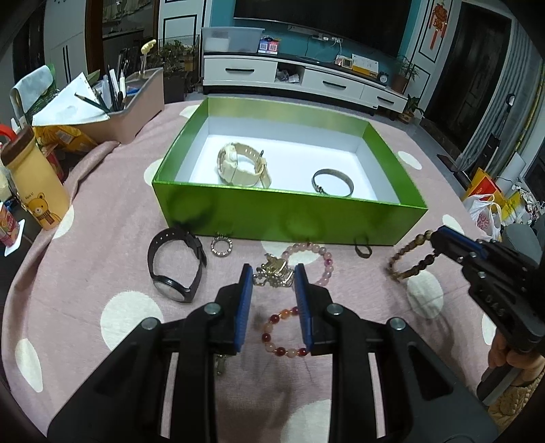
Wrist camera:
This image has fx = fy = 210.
Point (397, 140) is less than 20 cm from camera, true? (Y/N)
Answer:
N
Point (155, 109) is less than 63 cm from camera, true? (Y/N)
Answer:
Y
Point (179, 86) is less than 50 cm from camera, true? (Y/N)
Answer:
N
Point (146, 137) is less than 80 cm from camera, true? (Y/N)
Answer:
Y
